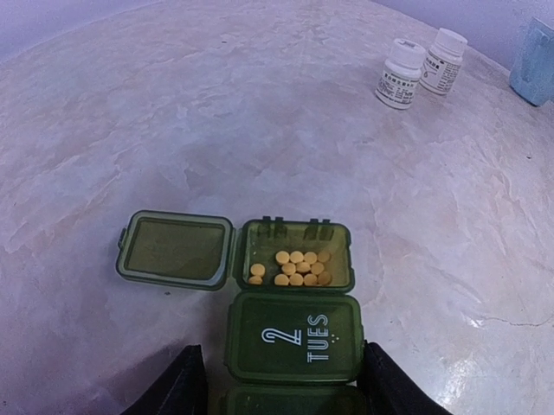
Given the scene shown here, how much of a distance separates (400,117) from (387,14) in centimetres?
36.3

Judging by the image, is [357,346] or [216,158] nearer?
[357,346]

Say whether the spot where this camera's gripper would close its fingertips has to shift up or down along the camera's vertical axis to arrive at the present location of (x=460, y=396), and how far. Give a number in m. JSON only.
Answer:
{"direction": "down", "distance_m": 0.027}

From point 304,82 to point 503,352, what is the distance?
22.1 centimetres

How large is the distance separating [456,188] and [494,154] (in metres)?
0.078

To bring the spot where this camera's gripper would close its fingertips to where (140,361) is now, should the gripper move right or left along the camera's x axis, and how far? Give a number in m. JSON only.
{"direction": "left", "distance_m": 0.051}

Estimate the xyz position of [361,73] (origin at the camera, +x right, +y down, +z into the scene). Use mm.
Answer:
(75, -122, 251)

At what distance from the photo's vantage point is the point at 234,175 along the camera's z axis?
154mm

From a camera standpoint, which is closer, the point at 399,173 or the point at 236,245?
the point at 236,245

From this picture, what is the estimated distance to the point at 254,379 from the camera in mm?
75

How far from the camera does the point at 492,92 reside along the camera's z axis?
29.0cm

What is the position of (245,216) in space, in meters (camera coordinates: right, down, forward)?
(-0.015, 0.004, 0.140)

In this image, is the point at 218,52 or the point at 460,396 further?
the point at 218,52

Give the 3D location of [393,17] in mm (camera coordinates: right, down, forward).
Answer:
(197, -325, 426)

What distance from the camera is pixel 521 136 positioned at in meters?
0.234

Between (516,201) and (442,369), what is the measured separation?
0.142 meters

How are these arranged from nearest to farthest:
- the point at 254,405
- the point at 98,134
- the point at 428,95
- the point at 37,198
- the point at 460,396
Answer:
1. the point at 254,405
2. the point at 460,396
3. the point at 37,198
4. the point at 98,134
5. the point at 428,95

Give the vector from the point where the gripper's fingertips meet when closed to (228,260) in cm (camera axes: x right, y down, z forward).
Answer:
(-1.8, -3.3, 0.9)

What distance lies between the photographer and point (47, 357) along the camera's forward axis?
0.283ft

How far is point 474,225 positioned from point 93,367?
7.87 inches

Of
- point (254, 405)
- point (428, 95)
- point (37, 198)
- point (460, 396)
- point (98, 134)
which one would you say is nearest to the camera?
point (254, 405)

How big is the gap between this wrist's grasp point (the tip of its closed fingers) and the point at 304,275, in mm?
30

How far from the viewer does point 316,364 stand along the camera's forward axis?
78 millimetres

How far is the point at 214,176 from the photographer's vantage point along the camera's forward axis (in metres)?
0.153

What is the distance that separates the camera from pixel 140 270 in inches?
3.86

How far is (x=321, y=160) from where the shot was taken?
0.555ft

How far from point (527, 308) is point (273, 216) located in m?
0.148
